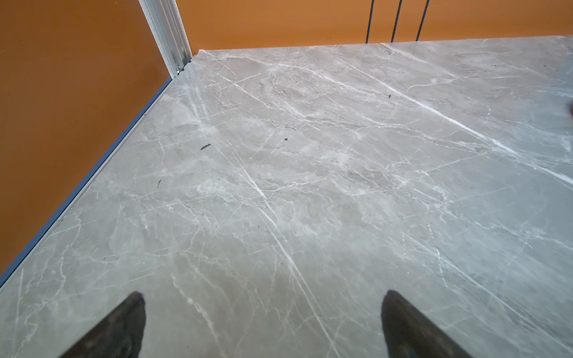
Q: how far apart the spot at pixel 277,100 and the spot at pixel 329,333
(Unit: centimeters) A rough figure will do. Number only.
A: 24
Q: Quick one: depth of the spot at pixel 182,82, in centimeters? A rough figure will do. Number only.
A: 35
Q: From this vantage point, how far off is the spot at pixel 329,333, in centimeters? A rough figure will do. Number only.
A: 15
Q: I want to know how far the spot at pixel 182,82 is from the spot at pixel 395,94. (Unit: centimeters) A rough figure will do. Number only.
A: 29
